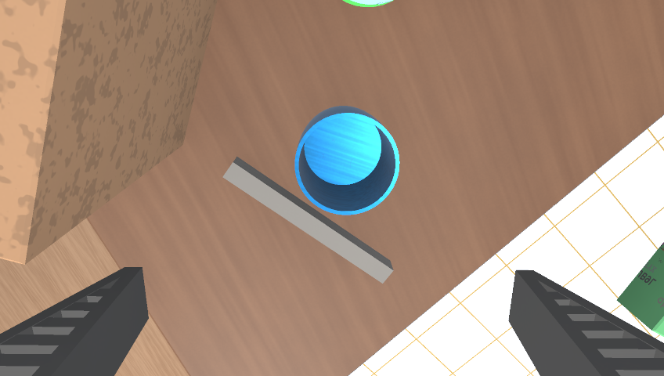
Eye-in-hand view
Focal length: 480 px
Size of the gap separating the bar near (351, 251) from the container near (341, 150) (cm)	1.2
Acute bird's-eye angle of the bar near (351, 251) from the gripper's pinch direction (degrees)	36
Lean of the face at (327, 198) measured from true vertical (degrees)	1
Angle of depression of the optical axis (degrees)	73
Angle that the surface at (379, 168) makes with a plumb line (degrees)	5
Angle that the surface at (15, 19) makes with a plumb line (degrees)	90
